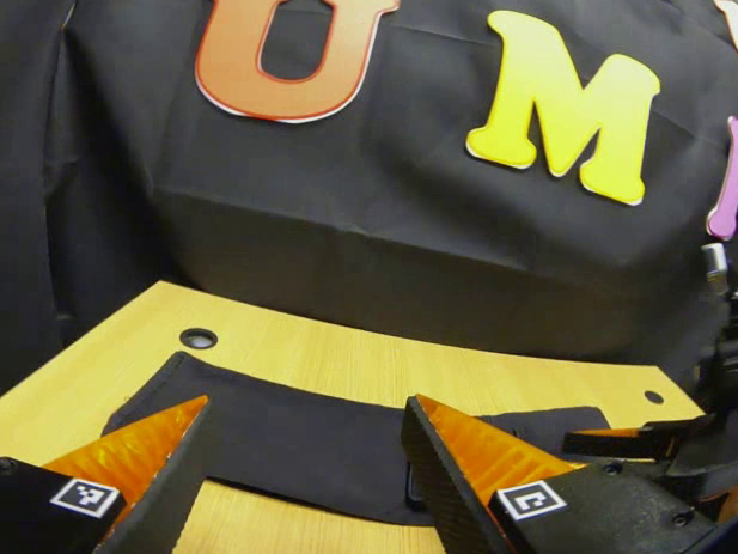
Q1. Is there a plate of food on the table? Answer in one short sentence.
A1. No, there is no plate of food on the table.

Q2. How far is the dark jeans at (x=302, y=443) from me, looking through this camera?
A2. In this image, the depth of the dark jeans at (x=302, y=443) is roughly 39.3 centimetres.

Q3. Give me the depth of point (x=634, y=339).
A3. Point (x=634, y=339) is at a depth of 66.3 centimetres.

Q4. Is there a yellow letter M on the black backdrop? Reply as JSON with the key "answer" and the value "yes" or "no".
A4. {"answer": "yes"}

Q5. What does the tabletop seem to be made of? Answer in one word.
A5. Wood

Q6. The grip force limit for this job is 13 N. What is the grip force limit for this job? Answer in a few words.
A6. 13 N

